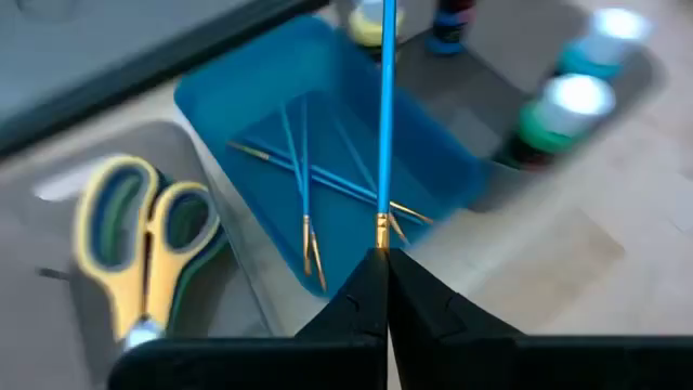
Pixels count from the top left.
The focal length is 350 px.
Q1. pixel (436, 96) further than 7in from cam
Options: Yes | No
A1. Yes

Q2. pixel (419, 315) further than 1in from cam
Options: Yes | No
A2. Yes

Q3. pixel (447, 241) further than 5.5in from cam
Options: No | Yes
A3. Yes

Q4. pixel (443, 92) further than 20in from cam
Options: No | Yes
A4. No

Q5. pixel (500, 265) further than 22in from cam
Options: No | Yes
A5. No

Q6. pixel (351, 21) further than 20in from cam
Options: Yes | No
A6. No

